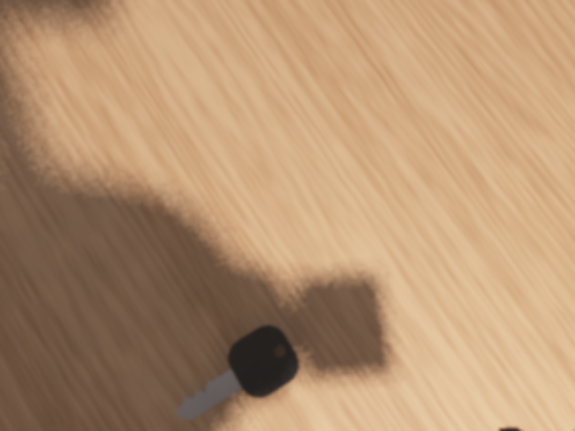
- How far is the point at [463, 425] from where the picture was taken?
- 23.9 cm
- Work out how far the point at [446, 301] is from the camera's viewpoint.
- 24.9 cm
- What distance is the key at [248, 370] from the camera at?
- 23.9 cm
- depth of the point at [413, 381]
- 24.2 cm
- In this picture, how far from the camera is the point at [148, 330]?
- 24.5 cm
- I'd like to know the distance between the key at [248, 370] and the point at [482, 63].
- 15.3 cm
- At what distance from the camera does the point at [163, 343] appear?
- 24.4 cm
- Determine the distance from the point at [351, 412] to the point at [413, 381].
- 2.4 cm
